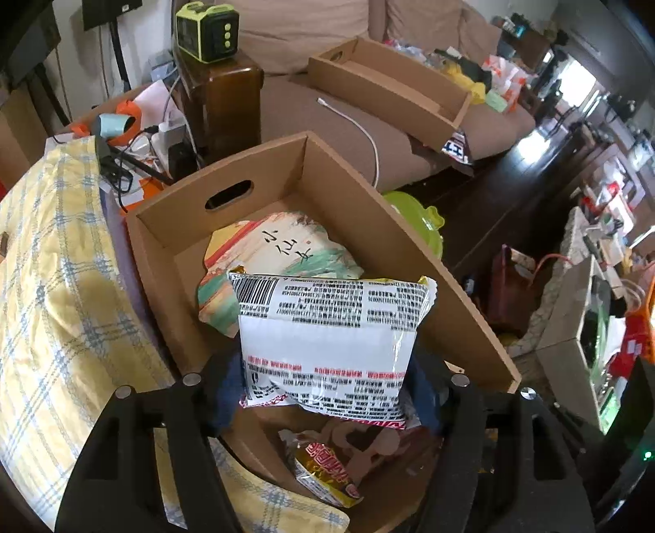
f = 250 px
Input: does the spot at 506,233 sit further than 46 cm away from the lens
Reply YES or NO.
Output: YES
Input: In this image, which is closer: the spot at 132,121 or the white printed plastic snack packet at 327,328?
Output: It's the white printed plastic snack packet at 327,328.
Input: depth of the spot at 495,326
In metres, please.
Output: Somewhere near 0.729 m.
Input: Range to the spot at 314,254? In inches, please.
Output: About 12.8 in.
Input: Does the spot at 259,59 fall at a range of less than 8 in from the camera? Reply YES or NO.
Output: NO
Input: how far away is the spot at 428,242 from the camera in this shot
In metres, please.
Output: Looks like 0.482 m.
